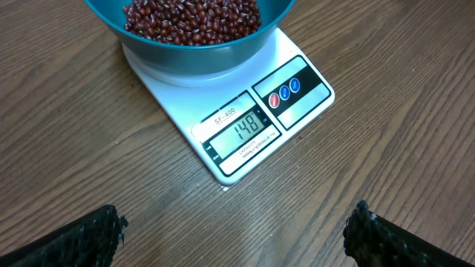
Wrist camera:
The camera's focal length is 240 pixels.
Q1. How far does the round blue MODE button at (294,81) lie from the point of view of this shot?
A1. I'd estimate 24.6 centimetres.

Q2. Give your best guess for how wide the display at (245,128) is.
A2. That'd be about 2.0 centimetres.

Q3. What's your best estimate of how long the display at (245,128) is?
A3. It comes to about 5.1 centimetres.

